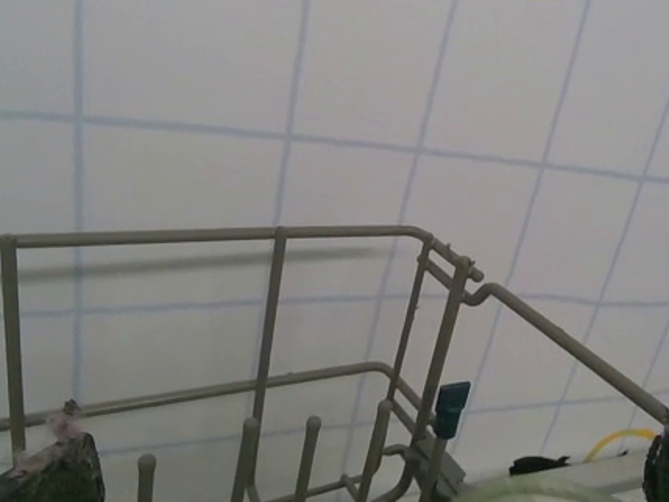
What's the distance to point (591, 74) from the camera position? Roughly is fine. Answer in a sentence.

The camera's distance to point (591, 74) comes out to 29 centimeters.

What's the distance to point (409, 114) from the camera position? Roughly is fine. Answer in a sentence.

The camera's distance to point (409, 114) comes out to 27 centimeters.

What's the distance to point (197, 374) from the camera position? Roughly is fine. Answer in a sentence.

The camera's distance to point (197, 374) comes out to 29 centimeters.

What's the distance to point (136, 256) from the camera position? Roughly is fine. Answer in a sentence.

The camera's distance to point (136, 256) comes out to 26 centimeters.

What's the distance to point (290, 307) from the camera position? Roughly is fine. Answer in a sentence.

The camera's distance to point (290, 307) comes out to 29 centimeters.

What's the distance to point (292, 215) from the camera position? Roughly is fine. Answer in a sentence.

The camera's distance to point (292, 215) comes out to 27 centimeters.

